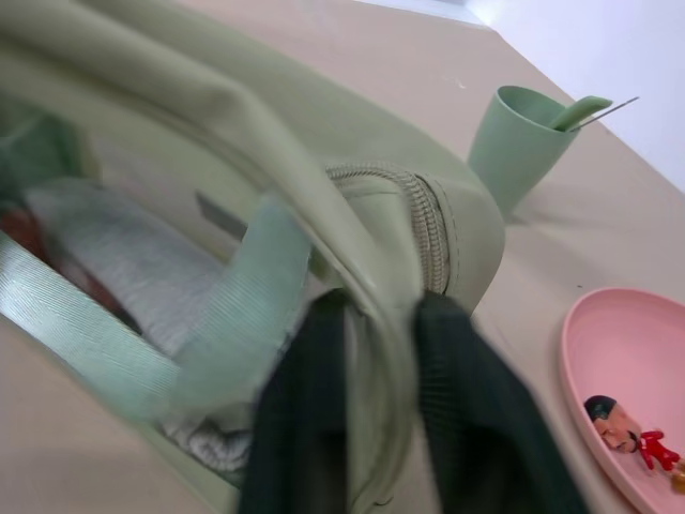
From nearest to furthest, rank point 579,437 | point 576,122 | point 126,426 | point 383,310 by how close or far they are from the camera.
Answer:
point 383,310, point 126,426, point 579,437, point 576,122

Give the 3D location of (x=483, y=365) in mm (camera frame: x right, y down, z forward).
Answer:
(24, 18, 70)

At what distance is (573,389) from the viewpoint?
0.247 m

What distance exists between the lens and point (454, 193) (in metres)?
0.118

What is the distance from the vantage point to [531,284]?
1.081ft

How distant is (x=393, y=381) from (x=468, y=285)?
2.07 inches

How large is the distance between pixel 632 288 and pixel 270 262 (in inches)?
13.40

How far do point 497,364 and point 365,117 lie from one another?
10.7 centimetres

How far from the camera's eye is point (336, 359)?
0.225 ft

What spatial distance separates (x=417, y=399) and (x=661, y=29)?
2.276ft

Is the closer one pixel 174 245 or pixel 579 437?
pixel 174 245

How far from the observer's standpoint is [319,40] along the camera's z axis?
561 millimetres

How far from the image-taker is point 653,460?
0.247 m

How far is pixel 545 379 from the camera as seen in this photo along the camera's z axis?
267 mm

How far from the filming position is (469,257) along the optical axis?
120mm

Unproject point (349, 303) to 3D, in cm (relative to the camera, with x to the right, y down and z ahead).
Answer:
(0.2, 0.9, 8.2)

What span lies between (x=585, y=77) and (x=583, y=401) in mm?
568

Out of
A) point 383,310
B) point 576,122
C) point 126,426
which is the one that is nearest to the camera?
point 383,310

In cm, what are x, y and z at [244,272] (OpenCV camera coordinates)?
(-2.5, 0.4, 11.5)

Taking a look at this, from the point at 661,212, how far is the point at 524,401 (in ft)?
1.778

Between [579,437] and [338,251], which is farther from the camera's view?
[579,437]

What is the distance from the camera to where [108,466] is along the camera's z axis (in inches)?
7.16
